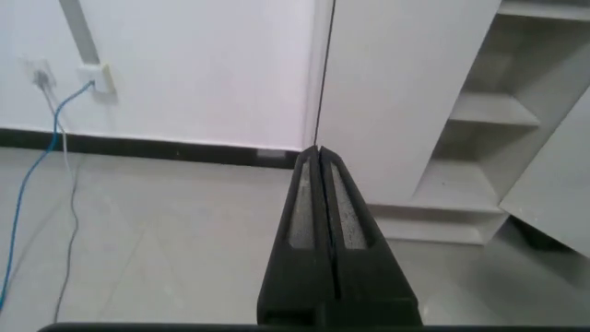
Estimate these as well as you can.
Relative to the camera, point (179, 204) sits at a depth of seventy-five centimetres.
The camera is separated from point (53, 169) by eighty centimetres.
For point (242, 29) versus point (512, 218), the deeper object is point (512, 218).
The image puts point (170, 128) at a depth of eighty centimetres.
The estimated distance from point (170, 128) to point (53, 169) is thirty-three centimetres.
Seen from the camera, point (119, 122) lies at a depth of seventy-nine centimetres.
